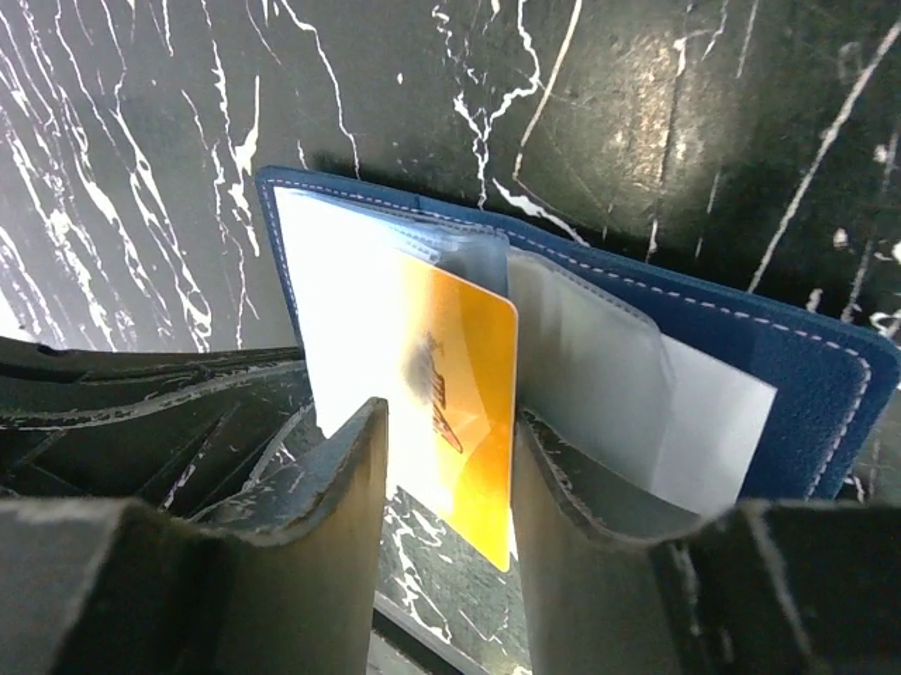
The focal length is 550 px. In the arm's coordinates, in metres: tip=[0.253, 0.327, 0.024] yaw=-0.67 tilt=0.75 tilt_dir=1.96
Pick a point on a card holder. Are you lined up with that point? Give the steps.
Card holder: at (834, 371)
Spot straight below the gripper: (449, 415)
Error right in the picture: about 0.077 m
Error up in the picture: about 0.041 m
Picture right, in the arm's axes = (cos(yaw), sin(yaw)) = (cos(-0.67), sin(-0.67)) = (0.784, -0.621)
Picture up, in the arm's axes = (-sin(yaw), cos(yaw)) = (0.621, 0.784)
Move = error right * picture right + error up * picture up = 0.077 * (0.784, -0.621) + 0.041 * (0.621, 0.784) = (0.086, -0.016) m
Goal = tip + move = (0.253, 0.327) + (0.086, -0.016) = (0.339, 0.311) m
Length of the move = sqrt(0.086^2 + (-0.016)^2) = 0.087 m
Lined up (within 0.02 m)? 0.087 >= 0.02, so no
